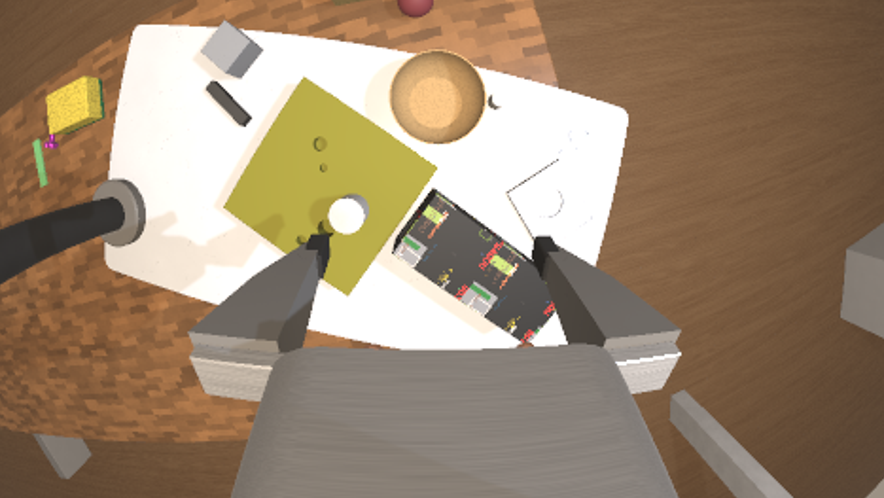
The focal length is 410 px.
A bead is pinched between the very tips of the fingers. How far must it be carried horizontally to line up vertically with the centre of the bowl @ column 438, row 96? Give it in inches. about 3.6 inches
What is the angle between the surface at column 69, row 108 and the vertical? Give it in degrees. about 90°
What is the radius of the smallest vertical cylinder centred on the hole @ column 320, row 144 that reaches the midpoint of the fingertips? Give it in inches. about 4.4 inches
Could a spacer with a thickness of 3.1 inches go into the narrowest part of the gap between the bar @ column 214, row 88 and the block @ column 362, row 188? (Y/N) N
